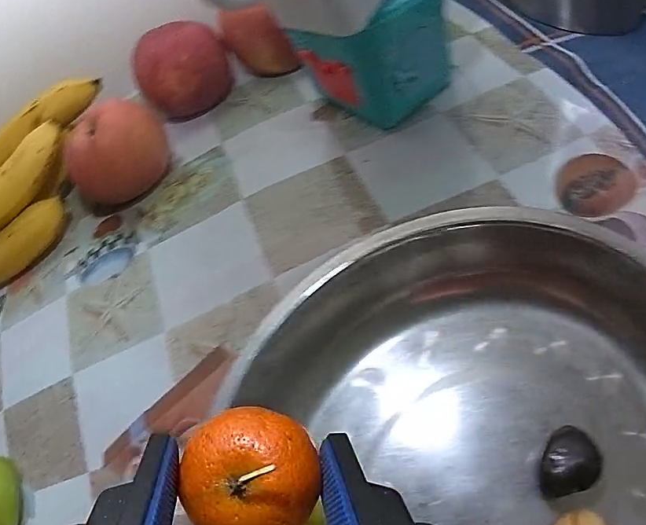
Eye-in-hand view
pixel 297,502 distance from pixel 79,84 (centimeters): 33.7
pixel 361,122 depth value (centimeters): 29.6
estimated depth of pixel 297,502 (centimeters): 10.4
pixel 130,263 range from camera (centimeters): 28.6
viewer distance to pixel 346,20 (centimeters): 20.2
